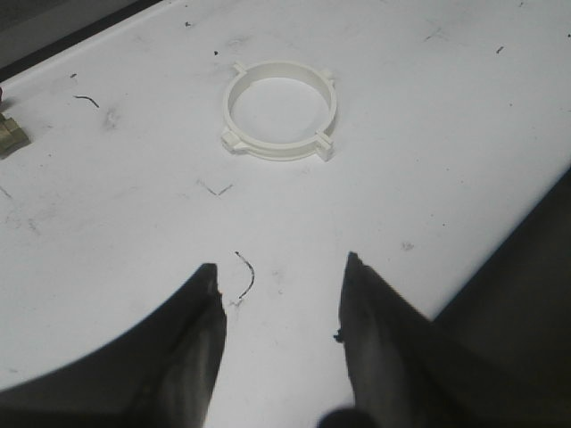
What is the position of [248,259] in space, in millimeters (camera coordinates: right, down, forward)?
(-32, 56, 376)

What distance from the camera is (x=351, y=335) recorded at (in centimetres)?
11.1

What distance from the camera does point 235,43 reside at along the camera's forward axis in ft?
1.714

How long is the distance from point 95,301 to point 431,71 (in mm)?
412

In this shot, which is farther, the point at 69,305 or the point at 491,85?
the point at 491,85

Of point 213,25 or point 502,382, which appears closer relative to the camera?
point 502,382

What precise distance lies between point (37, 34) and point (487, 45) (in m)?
0.515

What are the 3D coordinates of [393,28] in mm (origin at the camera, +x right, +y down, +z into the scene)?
(131, -202, 534)

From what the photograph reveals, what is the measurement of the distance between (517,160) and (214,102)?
0.313 metres

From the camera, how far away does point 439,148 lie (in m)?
0.437

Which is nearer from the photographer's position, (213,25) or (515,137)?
(515,137)

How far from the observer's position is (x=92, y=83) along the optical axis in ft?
1.600

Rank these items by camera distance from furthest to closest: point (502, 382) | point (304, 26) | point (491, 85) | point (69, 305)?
point (304, 26)
point (491, 85)
point (69, 305)
point (502, 382)

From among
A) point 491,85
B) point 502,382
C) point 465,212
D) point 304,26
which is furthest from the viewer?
point 304,26

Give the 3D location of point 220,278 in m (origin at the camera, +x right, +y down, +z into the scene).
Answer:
(-0.055, 0.071, 0.367)

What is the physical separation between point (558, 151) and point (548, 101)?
6.8 centimetres

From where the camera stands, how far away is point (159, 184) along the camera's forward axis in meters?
0.417

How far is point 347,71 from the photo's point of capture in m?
0.496

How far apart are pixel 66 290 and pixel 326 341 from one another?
0.216 metres

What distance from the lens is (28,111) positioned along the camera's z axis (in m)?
0.467

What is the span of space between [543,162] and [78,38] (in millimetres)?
527

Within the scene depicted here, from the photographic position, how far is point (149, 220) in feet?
1.301

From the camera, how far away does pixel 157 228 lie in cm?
39.3
